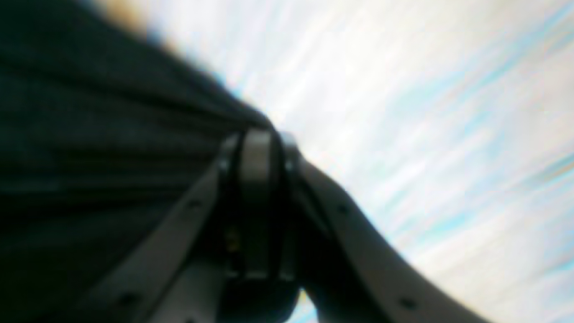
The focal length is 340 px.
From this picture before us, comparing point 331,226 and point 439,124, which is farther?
point 439,124

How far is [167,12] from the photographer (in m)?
0.161

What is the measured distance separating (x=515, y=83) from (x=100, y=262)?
0.802 feet

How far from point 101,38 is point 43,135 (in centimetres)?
4.8

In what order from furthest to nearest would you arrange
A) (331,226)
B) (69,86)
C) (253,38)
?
(253,38)
(69,86)
(331,226)

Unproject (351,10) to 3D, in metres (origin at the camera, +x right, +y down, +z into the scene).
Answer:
(0.033, -0.078, 0.184)

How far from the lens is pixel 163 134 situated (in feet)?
0.495

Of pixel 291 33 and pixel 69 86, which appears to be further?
pixel 291 33

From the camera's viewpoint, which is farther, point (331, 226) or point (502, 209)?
point (502, 209)

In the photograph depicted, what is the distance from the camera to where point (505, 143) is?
0.690 ft

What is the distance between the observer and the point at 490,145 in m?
0.207

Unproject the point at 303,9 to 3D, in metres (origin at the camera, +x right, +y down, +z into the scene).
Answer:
(0.008, -0.077, 0.177)

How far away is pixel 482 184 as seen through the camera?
20.6 cm

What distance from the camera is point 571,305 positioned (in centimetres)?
22.4

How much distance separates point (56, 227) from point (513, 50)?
0.260 m

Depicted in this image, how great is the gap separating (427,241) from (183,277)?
16.9 centimetres

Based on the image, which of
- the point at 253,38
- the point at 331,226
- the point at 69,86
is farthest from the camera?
the point at 253,38

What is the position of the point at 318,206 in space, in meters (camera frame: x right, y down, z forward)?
(0.008, 0.011, 0.086)

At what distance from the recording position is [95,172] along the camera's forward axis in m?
0.143

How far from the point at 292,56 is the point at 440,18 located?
0.088m

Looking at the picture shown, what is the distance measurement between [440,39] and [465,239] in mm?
115

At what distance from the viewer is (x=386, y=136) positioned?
19.0 cm

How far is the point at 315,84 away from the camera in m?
0.179
